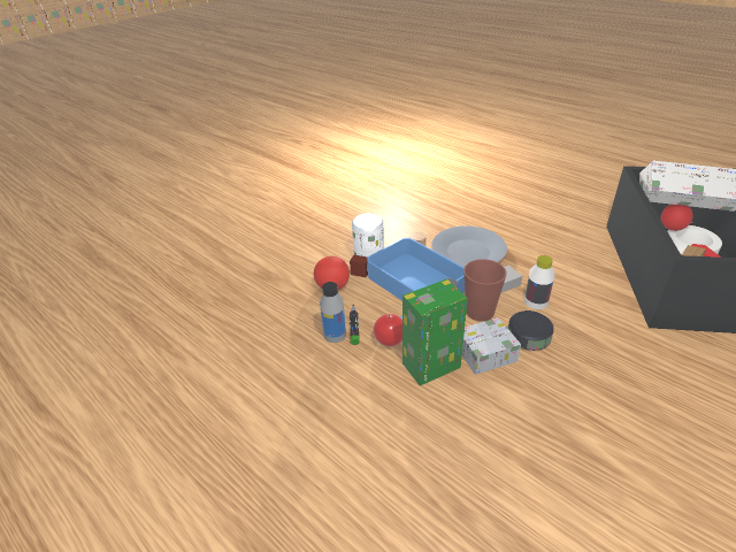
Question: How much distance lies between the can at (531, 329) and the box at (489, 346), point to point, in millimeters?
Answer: about 109 mm

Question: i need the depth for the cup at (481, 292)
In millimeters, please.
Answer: about 1014 mm

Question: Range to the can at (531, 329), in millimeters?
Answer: about 997 mm

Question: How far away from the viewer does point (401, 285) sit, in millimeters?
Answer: about 1108 mm

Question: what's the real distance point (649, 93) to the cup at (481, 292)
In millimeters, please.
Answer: about 1610 mm

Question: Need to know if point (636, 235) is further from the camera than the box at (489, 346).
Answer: yes

